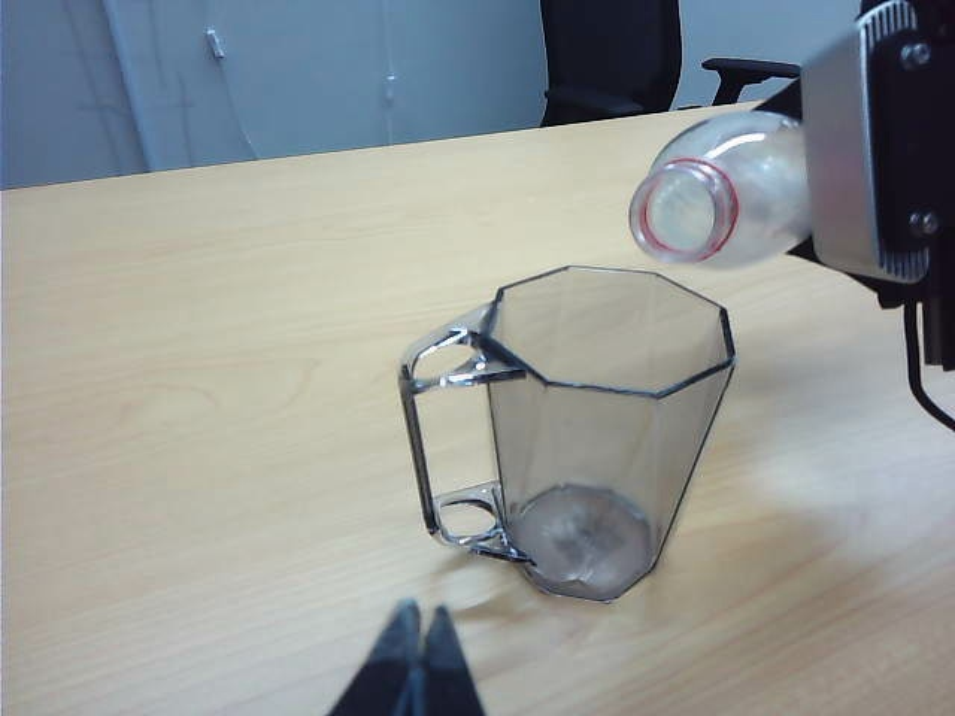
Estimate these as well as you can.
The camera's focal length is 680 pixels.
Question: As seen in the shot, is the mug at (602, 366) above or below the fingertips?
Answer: Above

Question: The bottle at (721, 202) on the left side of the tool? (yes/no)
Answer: No

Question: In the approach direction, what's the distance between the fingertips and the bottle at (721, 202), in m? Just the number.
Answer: 0.150

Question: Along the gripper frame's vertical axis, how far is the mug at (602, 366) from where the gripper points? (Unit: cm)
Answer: down 4.7

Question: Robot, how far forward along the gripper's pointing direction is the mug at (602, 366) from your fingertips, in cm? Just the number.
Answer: 15.9

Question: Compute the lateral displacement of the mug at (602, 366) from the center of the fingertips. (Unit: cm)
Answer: right 5.0

